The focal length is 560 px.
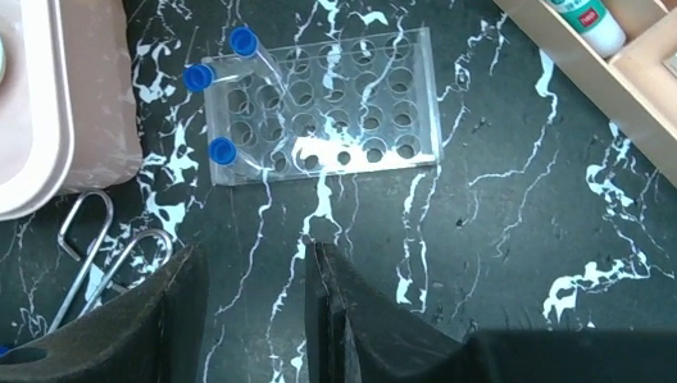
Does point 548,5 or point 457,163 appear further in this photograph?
point 457,163

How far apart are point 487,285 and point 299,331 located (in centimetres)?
11.7

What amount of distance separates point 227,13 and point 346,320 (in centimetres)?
31.0

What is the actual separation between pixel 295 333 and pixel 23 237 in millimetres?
195

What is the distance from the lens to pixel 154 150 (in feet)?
1.17

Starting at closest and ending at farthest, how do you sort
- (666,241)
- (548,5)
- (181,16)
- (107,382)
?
1. (107,382)
2. (548,5)
3. (666,241)
4. (181,16)

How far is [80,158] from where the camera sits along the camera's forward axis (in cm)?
24.9

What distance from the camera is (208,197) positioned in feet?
1.16

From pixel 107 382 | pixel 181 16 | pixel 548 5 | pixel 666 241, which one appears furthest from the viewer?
pixel 181 16

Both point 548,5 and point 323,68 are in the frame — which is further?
point 323,68

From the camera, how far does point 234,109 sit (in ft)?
1.14

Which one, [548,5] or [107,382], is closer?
[107,382]

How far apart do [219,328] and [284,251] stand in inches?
2.52

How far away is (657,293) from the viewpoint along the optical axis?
334 mm

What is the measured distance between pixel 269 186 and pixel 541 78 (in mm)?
177

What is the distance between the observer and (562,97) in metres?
0.34

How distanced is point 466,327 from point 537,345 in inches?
12.40

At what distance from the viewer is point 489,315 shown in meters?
0.34

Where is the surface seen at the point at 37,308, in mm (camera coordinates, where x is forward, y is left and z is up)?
(355, 202, -79)

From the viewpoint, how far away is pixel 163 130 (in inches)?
14.01

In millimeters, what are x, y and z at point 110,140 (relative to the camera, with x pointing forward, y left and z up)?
(289, 123, 28)

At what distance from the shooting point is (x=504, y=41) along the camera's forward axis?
346 mm

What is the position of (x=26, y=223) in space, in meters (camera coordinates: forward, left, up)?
(0.358, 0.212, -0.022)
